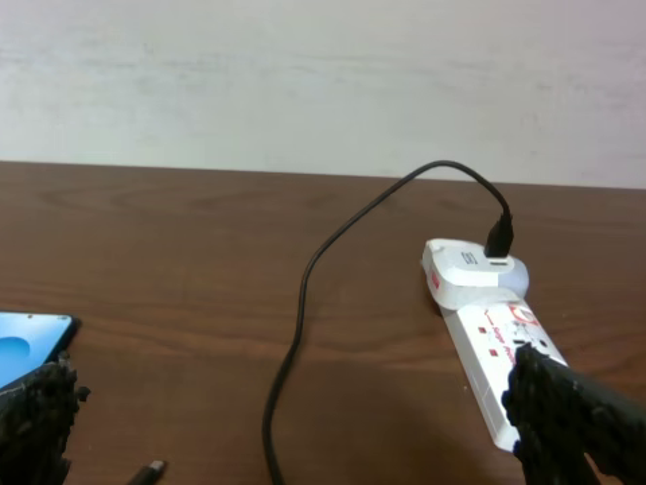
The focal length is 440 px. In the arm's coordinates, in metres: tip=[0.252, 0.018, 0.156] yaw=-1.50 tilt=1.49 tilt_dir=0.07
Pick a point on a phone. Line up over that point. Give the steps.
Phone: pixel (15, 341)
Where the gripper would land: below the picture
Error right in the picture ≈ -0.193 m
Error up in the picture ≈ 0.175 m
Picture right, in the arm's axes = (cos(yaw), sin(yaw)) = (cos(-1.50), sin(-1.50)) = (0.071, -0.997)
Picture up, in the arm's axes = (-sin(yaw), cos(yaw)) = (0.997, 0.071)
Move = error right × picture right + error up × picture up = -0.193 × (0.071, -0.997) + 0.175 × (0.997, 0.071) = (0.161, 0.205) m
New position = tip + move = (0.252, 0.018) + (0.161, 0.205) = (0.413, 0.223) m
Distance to move = √(0.161² + 0.205²) = 0.261 m
Lined up to begin with (within 0.02 m)? 0.261 ≥ 0.02, so no
